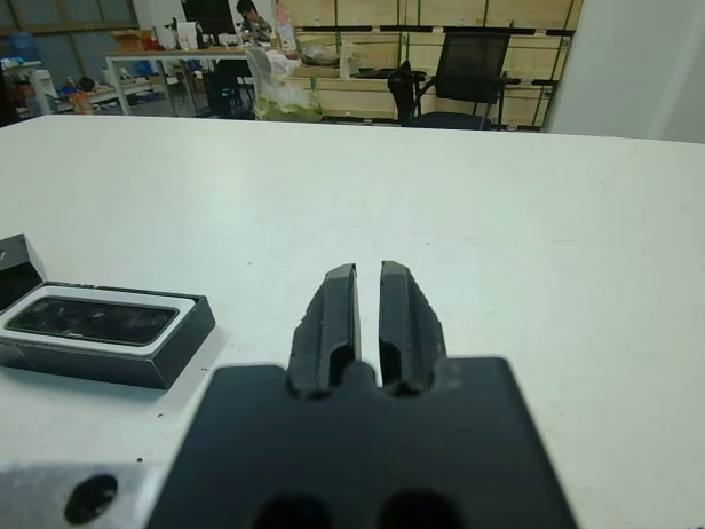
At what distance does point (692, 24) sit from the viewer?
5.767 ft

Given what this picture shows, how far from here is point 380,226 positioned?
30.9 centimetres

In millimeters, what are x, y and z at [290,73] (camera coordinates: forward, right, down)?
(2612, -455, -1398)

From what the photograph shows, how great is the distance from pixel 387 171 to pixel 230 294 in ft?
0.893

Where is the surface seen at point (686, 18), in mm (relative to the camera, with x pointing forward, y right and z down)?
(1761, 1838, -1364)

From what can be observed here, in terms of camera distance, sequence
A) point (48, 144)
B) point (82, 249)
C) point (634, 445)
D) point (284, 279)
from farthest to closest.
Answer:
point (48, 144) > point (82, 249) > point (284, 279) > point (634, 445)

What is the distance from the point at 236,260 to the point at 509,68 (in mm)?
2705

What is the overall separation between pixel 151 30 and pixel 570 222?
4.310 m

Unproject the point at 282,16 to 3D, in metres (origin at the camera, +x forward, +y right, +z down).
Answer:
(2.751, -0.539, -1.906)

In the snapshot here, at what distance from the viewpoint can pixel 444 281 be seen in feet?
0.778

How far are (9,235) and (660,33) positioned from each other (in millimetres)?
2865

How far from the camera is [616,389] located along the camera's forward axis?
0.517 feet

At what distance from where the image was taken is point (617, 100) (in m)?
2.074

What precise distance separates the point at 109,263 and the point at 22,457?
159 mm

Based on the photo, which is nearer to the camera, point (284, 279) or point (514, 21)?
point (284, 279)

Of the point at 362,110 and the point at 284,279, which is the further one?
the point at 362,110

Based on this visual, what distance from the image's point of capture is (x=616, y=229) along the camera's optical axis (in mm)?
293

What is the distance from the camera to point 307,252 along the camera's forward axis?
0.274 metres

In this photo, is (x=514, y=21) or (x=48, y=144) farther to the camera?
(x=514, y=21)

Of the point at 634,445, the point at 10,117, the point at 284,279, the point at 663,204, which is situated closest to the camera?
the point at 634,445

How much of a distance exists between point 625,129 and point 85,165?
2.773 metres

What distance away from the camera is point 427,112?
2.401 m

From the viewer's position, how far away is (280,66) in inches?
101.43
